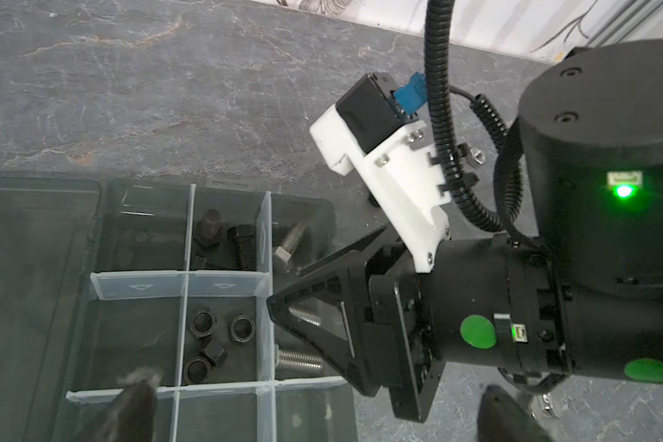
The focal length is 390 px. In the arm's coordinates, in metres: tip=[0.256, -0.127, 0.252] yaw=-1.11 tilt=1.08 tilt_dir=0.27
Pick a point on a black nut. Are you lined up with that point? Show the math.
Black nut: at (213, 349)
Where the gripper would land if lowered straight down: (198, 439)
Offset right in the picture ≈ 0.001 m
Offset up in the picture ≈ 0.056 m
Picture right, in the arm's axes = (cos(yaw), sin(yaw)) = (cos(-1.11), sin(-1.11)) = (0.445, -0.896)
Picture up, in the arm's axes = (-sin(yaw), cos(yaw)) = (0.896, 0.445)
Move = offset right × picture right + offset up × picture up = 0.001 × (0.445, -0.896) + 0.056 × (0.896, 0.445) = (0.051, 0.024) m
Goal = tip + move = (0.256, -0.127) + (0.051, 0.024) = (0.307, -0.103) m
Length of the move = √(0.051² + 0.024²) = 0.056 m
Lined up (within 0.02 m)? 0.056 ≥ 0.02, so no
